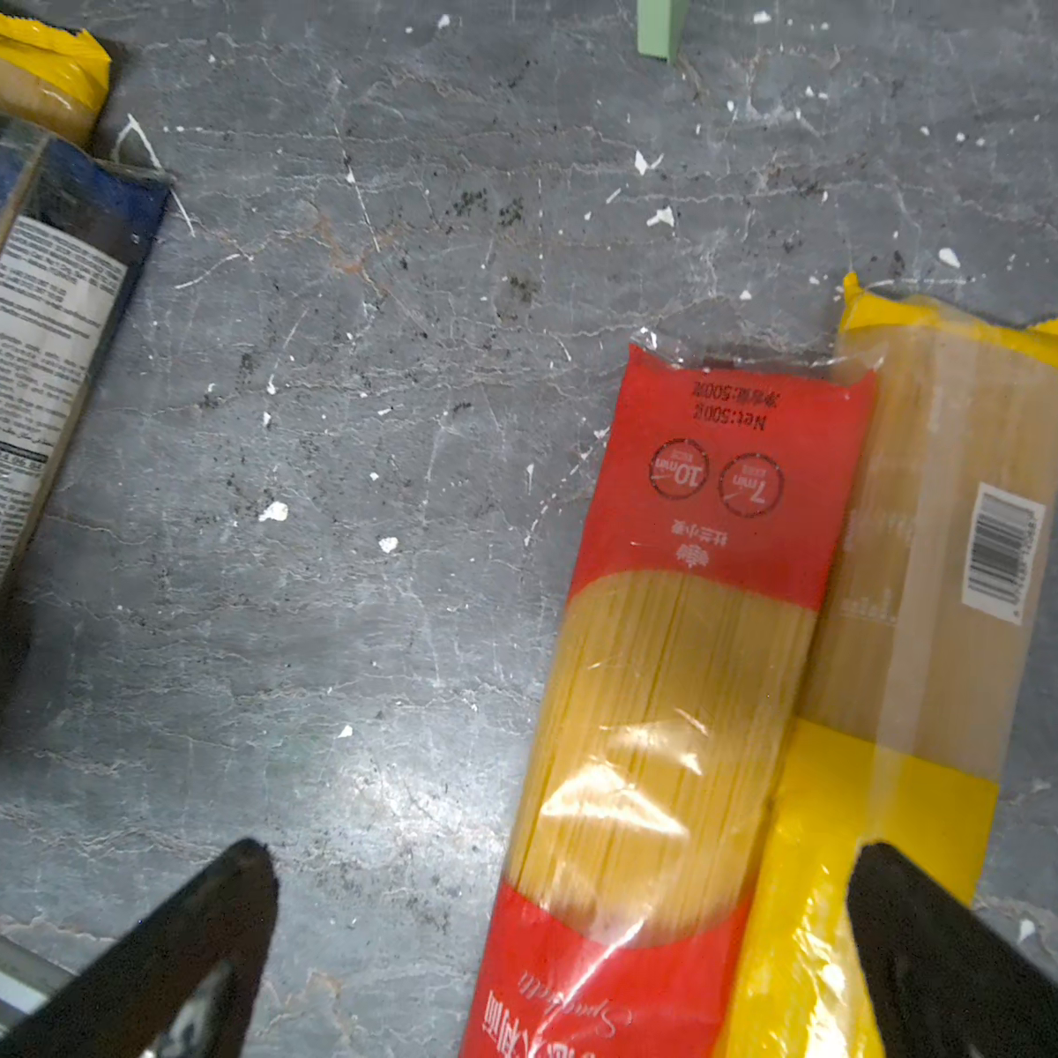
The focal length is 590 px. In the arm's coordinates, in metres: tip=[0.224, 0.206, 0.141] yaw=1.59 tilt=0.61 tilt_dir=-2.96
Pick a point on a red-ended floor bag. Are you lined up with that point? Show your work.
Red-ended floor bag: at (682, 688)
Going straight down, the gripper lands at: (609, 740)
Error right in the picture ≈ 0.023 m
Error up in the picture ≈ 0.017 m
Picture right, in the arm's axes = (cos(yaw), sin(yaw)) = (cos(1.59), sin(1.59)) = (-0.019, 1.000)
Picture up, in the arm's axes = (-sin(yaw), cos(yaw)) = (-1.000, -0.019)
Move = error right · picture right + error up · picture up = 0.023 · (-0.019, 1.000) + 0.017 · (-1.000, -0.019) = (-0.017, 0.023) m
New position = tip + move = (0.224, 0.206) + (-0.017, 0.023) = (0.207, 0.229) m
Distance to move = √((-0.017)² + 0.023²) = 0.029 m
Lined up (within 0.02 m)? 0.029 ≥ 0.02, so no
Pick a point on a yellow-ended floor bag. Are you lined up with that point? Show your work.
Yellow-ended floor bag: at (939, 585)
Going straight down, the gripper lands at: (609, 740)
Error right in the picture ≈ 0.103 m
Error up in the picture ≈ 0.047 m
Picture right, in the arm's axes = (cos(yaw), sin(yaw)) = (cos(1.59), sin(1.59)) = (-0.019, 1.000)
Picture up, in the arm's axes = (-sin(yaw), cos(yaw)) = (-1.000, -0.019)
Move = error right · picture right + error up · picture up = 0.103 · (-0.019, 1.000) + 0.047 · (-1.000, -0.019) = (-0.049, 0.102) m
New position = tip + move = (0.224, 0.206) + (-0.049, 0.102) = (0.175, 0.308) m
Distance to move = √((-0.049)² + 0.102²) = 0.113 m
Lined up (within 0.02 m)? 0.113 ≥ 0.02, so no
